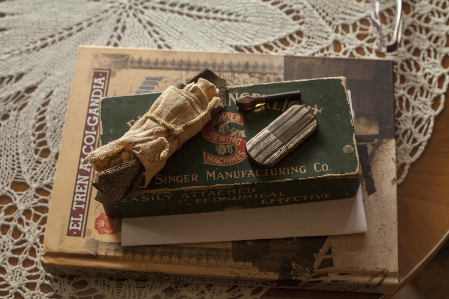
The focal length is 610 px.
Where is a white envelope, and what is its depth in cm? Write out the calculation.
Pixel: (248, 222)
Opposite edges: (123, 233), (363, 215)
Size in pixels = sqrt((363 - 123)**2 + (233 - 215)**2) = 241 px
Actual size ~ 19.5 cm
Distance = focal length * actual size / size in pixels = 610 * 19.5 / 241 = 49.4 cm
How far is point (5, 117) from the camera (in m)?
0.554
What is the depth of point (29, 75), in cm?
56.6
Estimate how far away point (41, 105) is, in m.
0.554
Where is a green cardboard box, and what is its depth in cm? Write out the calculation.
Pixel: (229, 163)
Opposite edges: (102, 143), (353, 142)
Size in pixels = sqrt((353 - 102)**2 + (143 - 142)**2) = 251 px
Actual size ~ 19.5 cm
Distance = focal length * actual size / size in pixels = 610 * 19.5 / 251 = 47.4 cm
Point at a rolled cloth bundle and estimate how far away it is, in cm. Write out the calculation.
Pixel: (155, 136)
Opposite edges: (96, 197), (221, 78)
Size in pixels = sqrt((221 - 96)**2 + (197 - 78)**2) = 173 px
Actual size ~ 12.7 cm
Distance = focal length * actual size / size in pixels = 610 * 12.7 / 173 = 44.8 cm
